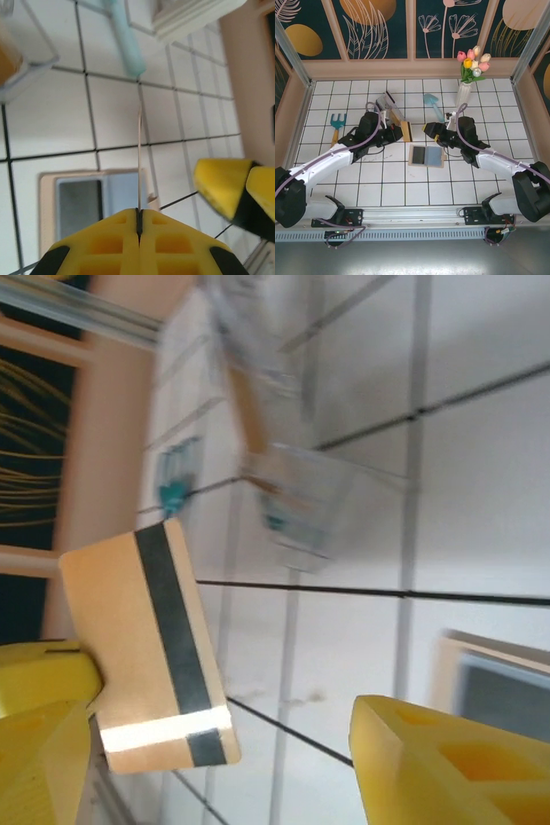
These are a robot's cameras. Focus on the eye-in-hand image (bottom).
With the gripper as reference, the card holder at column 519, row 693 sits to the right.
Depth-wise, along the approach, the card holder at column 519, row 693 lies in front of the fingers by 2.7 inches.
